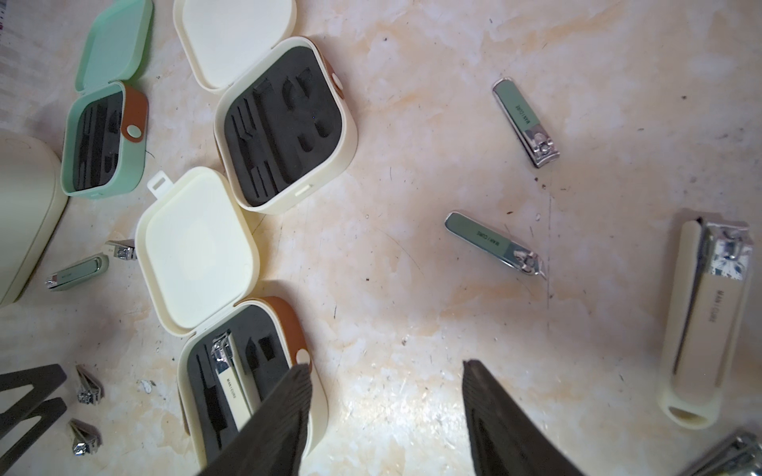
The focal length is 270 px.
From the camera's view, if the gripper moved a little leftward, would the space between it and the cream-handled clipper at x=224, y=370 get larger or smaller?
smaller

Sliding the camera sideways to get the green-faced clipper at x=526, y=124 out of the shot quickest, which way should it move, right or left?
left

With y measured upward from the image's bottom edge, is the y of the cream-handled clipper at x=224, y=370 greater than the y of the green-faced clipper at x=526, y=124?
no

Sliding the cream-handled clipper at x=224, y=370 straight sideways out of the frame, which way is the shorter trip, right or left?
left

